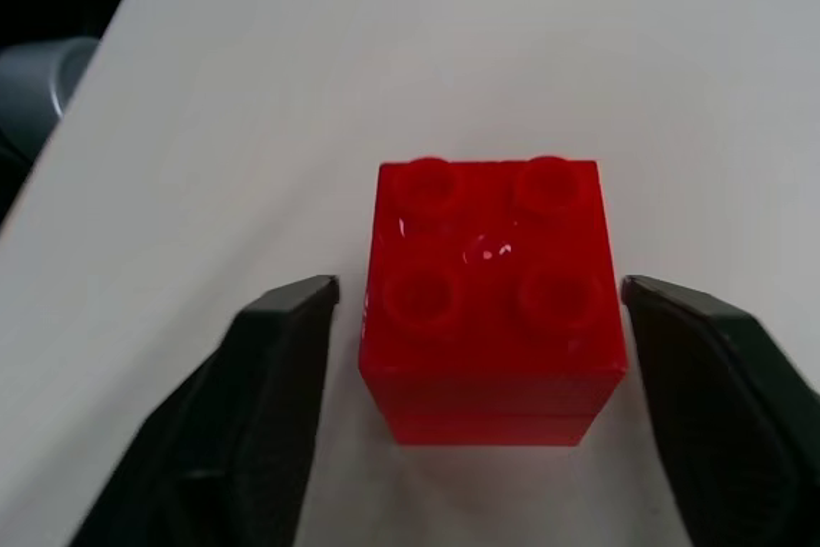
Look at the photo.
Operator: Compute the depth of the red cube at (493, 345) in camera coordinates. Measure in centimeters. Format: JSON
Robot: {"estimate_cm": 7.6}
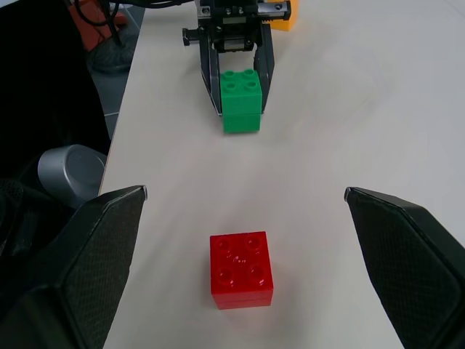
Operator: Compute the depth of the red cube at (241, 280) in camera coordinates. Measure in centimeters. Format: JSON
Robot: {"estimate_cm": 13.6}
